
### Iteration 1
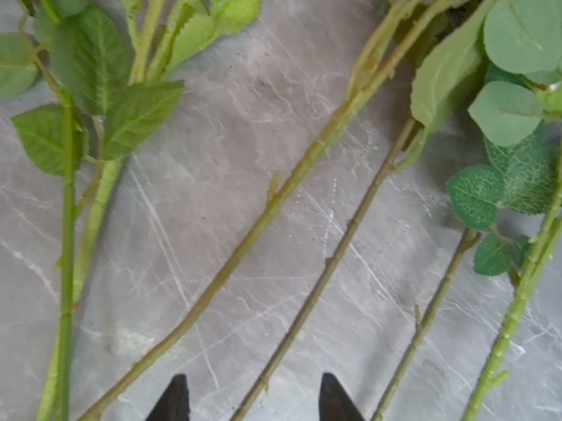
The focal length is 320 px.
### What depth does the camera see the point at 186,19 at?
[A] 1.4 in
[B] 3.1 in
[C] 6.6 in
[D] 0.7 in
C

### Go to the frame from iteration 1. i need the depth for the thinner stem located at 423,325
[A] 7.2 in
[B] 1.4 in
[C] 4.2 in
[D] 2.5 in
A

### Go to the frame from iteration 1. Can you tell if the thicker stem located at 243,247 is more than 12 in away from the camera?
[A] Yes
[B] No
B


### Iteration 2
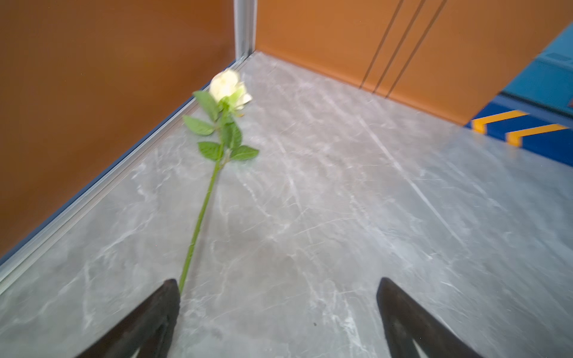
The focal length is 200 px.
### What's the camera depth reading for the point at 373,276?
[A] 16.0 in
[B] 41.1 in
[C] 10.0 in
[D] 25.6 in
C

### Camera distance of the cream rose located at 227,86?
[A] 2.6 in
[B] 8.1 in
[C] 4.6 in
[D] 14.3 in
D

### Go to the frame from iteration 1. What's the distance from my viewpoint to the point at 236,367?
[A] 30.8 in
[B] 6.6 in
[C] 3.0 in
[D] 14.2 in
B

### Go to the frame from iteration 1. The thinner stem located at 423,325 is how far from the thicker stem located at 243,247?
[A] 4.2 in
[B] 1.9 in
A


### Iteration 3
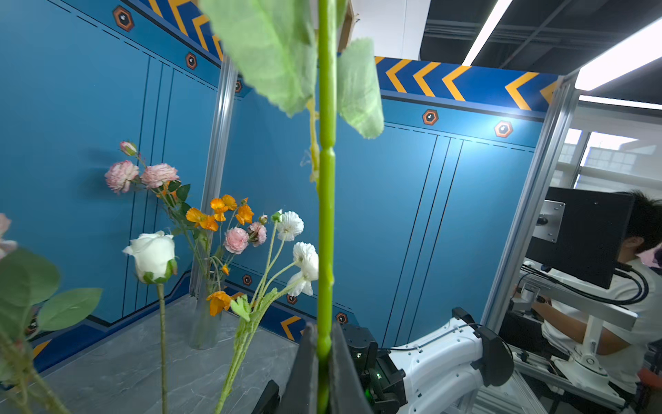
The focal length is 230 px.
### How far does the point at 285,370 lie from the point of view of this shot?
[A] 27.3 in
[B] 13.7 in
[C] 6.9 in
A

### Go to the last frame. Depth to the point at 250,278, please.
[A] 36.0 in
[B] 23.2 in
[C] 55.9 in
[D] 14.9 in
A

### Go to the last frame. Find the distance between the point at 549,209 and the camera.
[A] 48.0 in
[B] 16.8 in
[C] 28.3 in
C

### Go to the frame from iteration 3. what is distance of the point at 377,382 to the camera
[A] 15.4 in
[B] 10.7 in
A

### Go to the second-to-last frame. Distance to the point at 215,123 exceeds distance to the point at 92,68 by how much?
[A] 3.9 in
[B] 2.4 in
A

